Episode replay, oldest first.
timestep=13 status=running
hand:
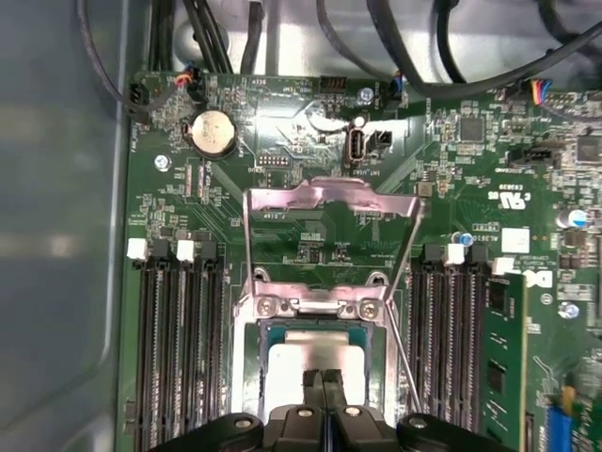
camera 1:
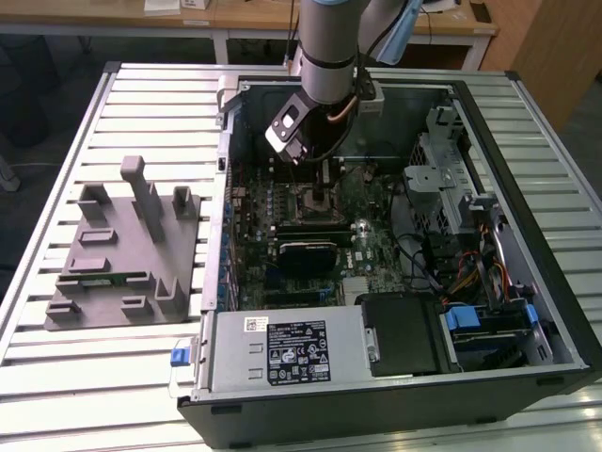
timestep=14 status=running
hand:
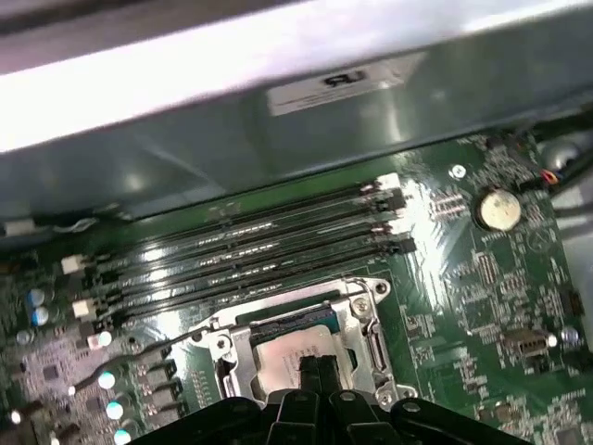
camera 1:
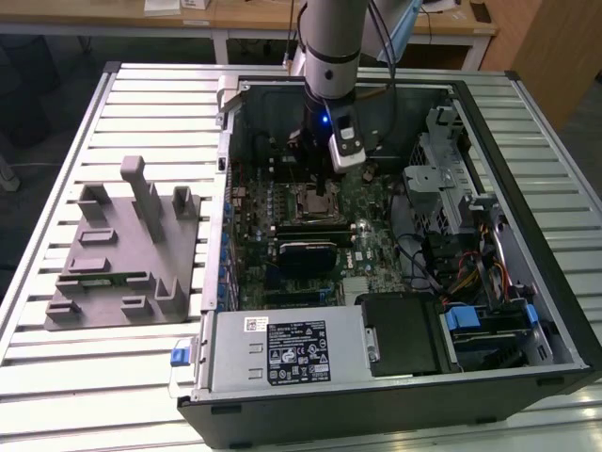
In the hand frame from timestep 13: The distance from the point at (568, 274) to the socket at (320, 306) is 4.8 inches.
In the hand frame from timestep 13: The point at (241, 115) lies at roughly 7.0 inches from the camera.
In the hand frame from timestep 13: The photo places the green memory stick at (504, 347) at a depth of 6.1 inches.
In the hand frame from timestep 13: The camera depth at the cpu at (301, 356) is 6.6 inches.
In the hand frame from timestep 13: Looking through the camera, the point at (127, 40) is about 6.8 inches away.
